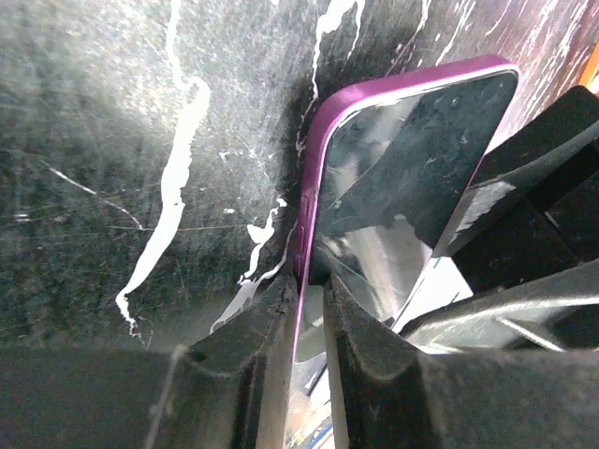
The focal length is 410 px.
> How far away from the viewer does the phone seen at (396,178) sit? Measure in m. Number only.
0.123
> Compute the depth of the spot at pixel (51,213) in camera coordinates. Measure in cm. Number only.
6.6
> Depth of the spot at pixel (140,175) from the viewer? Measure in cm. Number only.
7.6
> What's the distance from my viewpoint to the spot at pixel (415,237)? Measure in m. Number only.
0.158
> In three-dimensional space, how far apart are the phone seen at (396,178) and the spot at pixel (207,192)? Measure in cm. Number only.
6.0
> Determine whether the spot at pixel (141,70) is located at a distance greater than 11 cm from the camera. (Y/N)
N
